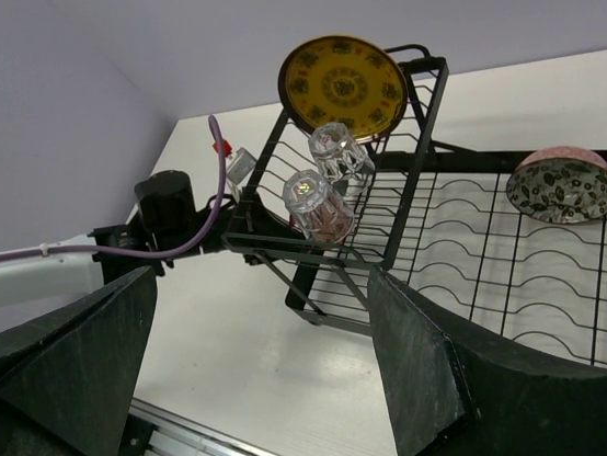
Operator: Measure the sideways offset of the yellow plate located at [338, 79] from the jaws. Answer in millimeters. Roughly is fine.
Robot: Right by 75 mm.
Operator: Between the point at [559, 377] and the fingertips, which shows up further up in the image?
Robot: The fingertips.
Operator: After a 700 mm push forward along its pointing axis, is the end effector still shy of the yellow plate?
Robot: No.
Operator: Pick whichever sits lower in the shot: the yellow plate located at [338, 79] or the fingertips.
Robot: The fingertips.
